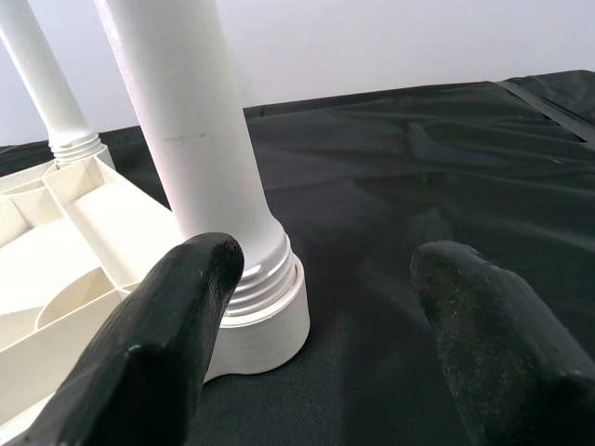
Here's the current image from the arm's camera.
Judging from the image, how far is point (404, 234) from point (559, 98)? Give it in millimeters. 372 mm.
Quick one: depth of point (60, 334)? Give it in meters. 0.176 m.
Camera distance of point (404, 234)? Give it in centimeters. 26.6 cm.
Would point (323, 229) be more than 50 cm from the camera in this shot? No.
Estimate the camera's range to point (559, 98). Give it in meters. 0.479 m.
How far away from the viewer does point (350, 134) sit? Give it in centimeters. 47.8 cm.
